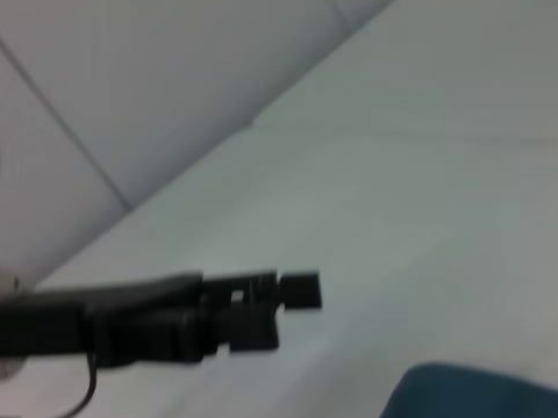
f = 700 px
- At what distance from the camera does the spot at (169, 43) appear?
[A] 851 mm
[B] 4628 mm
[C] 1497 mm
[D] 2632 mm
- A
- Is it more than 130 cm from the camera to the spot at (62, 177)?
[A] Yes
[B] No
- B
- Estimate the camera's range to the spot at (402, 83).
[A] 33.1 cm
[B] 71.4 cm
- B
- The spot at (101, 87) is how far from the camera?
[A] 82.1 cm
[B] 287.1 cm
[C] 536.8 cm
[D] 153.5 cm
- A
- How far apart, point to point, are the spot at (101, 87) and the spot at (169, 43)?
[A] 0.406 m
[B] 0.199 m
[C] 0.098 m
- C
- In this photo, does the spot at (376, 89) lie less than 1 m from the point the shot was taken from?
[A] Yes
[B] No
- A
